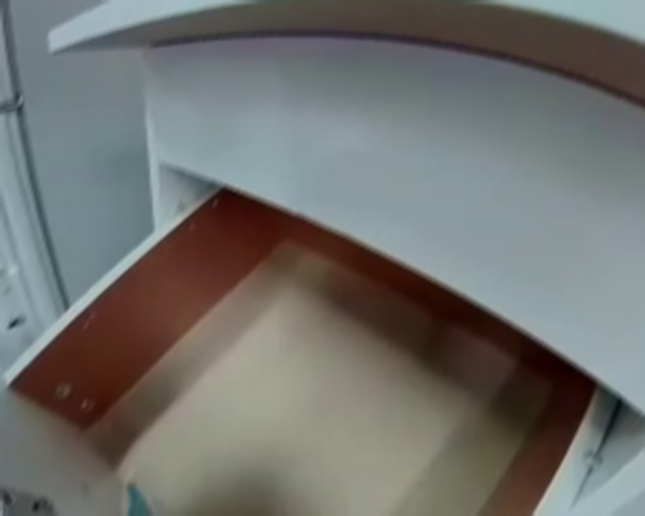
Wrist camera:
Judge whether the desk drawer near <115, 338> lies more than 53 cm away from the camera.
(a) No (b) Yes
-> (a) No
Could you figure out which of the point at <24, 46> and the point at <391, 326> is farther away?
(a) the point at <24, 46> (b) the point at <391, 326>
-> (a) the point at <24, 46>
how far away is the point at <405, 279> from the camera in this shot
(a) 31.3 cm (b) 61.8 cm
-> (a) 31.3 cm
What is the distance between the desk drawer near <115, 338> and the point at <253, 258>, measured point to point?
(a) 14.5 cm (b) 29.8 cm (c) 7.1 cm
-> (a) 14.5 cm
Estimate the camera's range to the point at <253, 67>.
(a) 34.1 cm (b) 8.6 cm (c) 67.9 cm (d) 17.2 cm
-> (d) 17.2 cm
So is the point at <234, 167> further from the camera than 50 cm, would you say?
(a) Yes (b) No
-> (b) No
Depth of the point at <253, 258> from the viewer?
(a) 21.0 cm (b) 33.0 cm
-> (b) 33.0 cm
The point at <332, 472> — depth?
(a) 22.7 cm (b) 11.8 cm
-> (a) 22.7 cm
